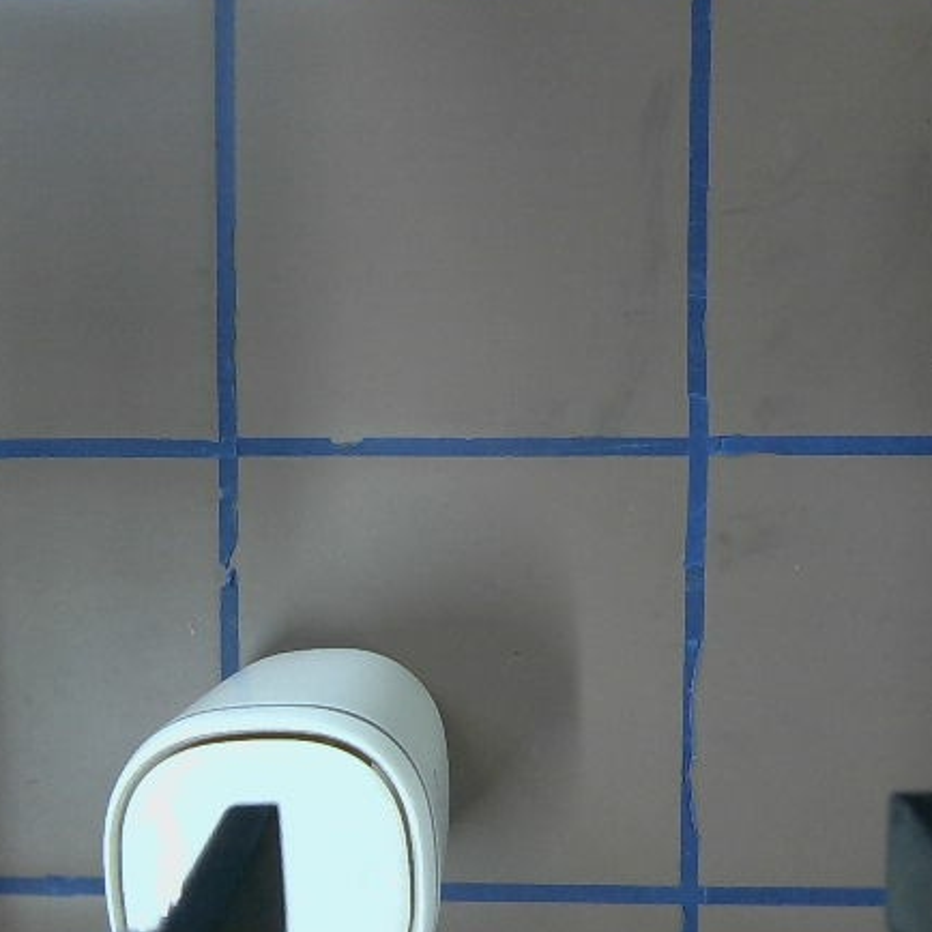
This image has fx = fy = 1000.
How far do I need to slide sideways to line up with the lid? Left 75 millimetres.
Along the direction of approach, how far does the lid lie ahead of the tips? Roughly 219 millimetres.
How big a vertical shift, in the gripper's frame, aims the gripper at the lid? Down 114 millimetres.
